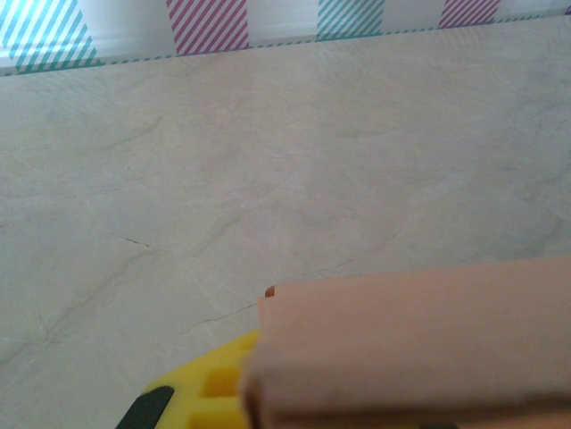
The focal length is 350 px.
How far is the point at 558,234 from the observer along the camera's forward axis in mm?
224

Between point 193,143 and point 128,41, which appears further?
point 128,41

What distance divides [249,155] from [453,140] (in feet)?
0.557

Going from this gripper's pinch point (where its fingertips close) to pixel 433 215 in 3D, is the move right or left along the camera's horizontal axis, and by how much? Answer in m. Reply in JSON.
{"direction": "right", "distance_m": 0.102}

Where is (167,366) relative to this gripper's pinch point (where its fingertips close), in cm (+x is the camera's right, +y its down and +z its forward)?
(-5.6, 3.8, 7.7)

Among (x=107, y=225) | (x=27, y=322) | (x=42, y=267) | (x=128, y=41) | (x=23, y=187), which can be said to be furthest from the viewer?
(x=128, y=41)

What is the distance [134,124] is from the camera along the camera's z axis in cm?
30.4

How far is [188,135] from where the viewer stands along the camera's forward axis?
294 mm

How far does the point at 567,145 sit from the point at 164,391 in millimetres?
354

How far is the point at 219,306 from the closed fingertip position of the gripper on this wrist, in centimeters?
10.5

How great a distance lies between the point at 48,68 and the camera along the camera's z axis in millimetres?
390

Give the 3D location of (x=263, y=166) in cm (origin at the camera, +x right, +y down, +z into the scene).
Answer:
(-1.3, -3.7, 26.7)

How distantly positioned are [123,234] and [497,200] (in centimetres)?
25.5

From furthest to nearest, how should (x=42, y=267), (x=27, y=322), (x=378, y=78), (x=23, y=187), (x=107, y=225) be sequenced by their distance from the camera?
(x=378, y=78) > (x=23, y=187) > (x=107, y=225) > (x=42, y=267) > (x=27, y=322)

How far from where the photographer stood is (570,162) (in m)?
0.272

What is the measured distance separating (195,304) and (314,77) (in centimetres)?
26.8

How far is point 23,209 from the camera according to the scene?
9.34 inches

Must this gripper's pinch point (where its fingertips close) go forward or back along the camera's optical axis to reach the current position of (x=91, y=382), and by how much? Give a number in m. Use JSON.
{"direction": "forward", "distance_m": 0.072}

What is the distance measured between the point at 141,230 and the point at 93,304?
0.054 metres

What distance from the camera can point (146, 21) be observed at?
38.1 centimetres

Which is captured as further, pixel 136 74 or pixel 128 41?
pixel 128 41

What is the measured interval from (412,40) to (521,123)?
18.3 centimetres

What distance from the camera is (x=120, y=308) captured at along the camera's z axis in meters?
0.189

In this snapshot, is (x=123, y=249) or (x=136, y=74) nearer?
(x=123, y=249)

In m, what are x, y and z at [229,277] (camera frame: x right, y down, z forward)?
(-0.029, 0.036, 0.203)

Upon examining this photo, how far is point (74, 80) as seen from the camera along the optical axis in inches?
13.94

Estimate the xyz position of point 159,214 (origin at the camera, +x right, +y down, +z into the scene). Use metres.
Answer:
(-0.081, -0.001, 0.235)
